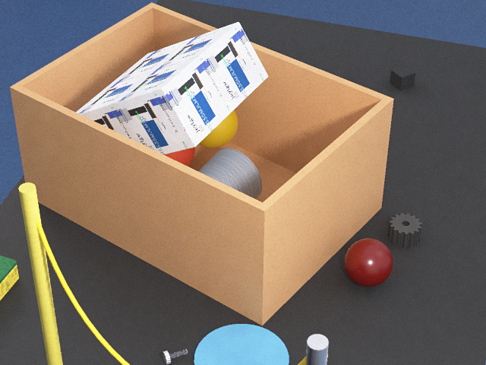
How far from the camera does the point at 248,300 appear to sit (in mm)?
1186

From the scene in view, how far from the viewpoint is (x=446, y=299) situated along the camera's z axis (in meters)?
1.229

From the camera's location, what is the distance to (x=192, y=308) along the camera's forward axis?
1.215 m

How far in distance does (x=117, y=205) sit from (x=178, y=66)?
18.1cm

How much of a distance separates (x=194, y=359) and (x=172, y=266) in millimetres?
134

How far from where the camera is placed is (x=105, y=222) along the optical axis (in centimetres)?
128.8

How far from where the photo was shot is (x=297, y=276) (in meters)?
1.222

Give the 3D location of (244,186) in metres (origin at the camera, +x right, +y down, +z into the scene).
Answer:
(0.002, 0.005, 1.300)

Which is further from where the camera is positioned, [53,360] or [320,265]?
[320,265]

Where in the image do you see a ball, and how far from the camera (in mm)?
(368, 262), 1207 mm

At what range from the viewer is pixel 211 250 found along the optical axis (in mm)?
1181

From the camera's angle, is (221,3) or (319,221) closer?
(319,221)

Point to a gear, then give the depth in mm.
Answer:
(405, 230), 1287 mm

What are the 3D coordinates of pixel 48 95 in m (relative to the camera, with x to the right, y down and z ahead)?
(-0.243, -0.109, 1.313)

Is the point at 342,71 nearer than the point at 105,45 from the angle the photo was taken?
No

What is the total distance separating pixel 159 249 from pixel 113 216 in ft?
0.239

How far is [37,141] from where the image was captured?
1.290 metres

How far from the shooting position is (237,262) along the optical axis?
116.3 cm

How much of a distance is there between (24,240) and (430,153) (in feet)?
1.835
